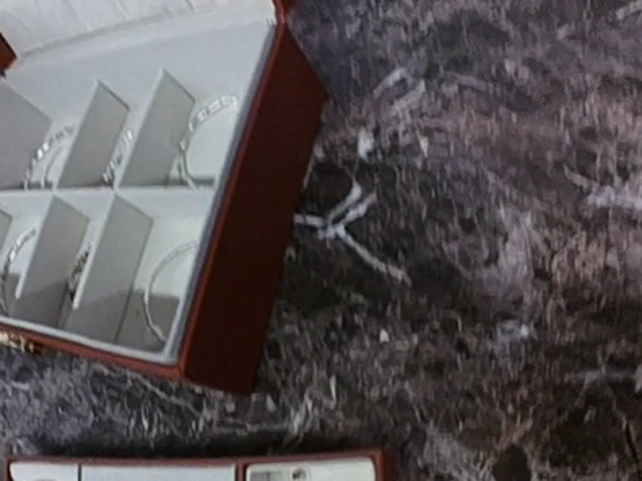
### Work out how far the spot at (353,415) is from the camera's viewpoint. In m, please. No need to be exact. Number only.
0.23

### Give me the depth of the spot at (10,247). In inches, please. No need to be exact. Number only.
14

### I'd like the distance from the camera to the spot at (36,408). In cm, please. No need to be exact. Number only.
29

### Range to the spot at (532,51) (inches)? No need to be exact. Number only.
11

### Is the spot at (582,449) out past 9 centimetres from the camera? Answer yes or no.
Yes

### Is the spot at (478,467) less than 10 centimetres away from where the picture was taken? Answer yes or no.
No

